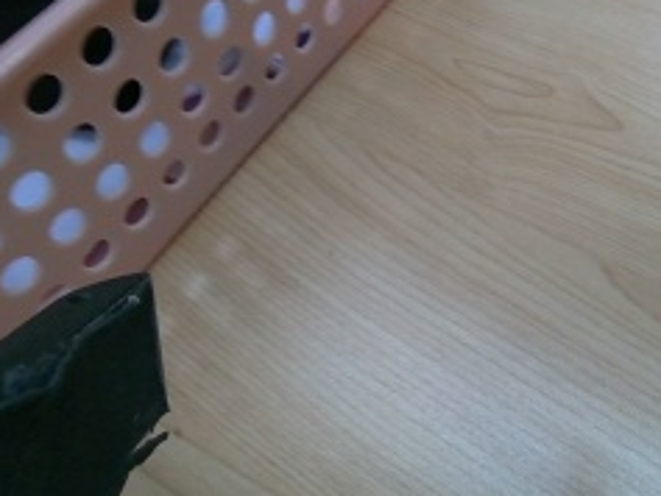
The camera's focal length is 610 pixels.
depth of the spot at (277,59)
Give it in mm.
roughly 190mm
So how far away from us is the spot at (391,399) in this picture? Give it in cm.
roughly 15.7cm
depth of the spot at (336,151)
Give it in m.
roughly 0.198m
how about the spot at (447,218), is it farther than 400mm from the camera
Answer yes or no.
no
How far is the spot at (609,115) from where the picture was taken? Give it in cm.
roughly 18.8cm
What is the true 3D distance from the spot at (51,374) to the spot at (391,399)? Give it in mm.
roughly 104mm
